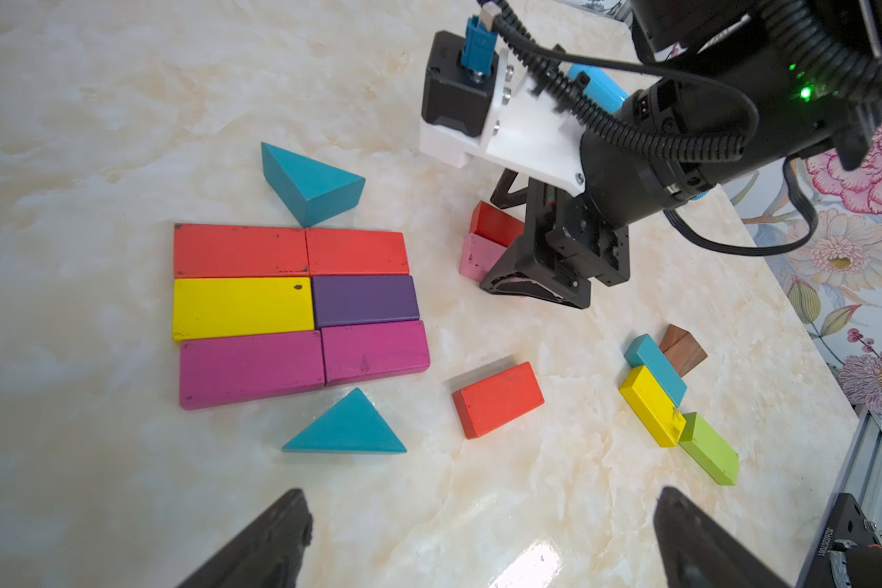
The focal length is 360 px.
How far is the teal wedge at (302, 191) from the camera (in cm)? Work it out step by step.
Physical span ≈ 3.4 cm
Edge pixels: (294, 216), (314, 160)
Span in the image = √((314 - 294)² + (216 - 160)²) = 59 px
Depth = focal length × physical span / span in the image = 360 × 3.4 / 59 = 20.7 cm
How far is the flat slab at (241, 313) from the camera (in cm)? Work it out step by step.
Physical span ≈ 2.9 cm
Edge pixels: (238, 278), (244, 336)
Span in the image = √((244 - 238)² + (336 - 278)²) = 58 px
Depth = focal length × physical span / span in the image = 360 × 2.9 / 58 = 18.0 cm
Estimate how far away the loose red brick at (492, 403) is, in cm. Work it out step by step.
Physical span ≈ 6.0 cm
Edge pixels: (459, 417), (538, 384)
Span in the image = √((538 - 459)² + (417 - 384)²) = 86 px
Depth = focal length × physical span / span in the image = 360 × 6.0 / 86 = 25.1 cm
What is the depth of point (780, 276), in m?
0.59
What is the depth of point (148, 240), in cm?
18.5
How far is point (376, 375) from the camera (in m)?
0.20
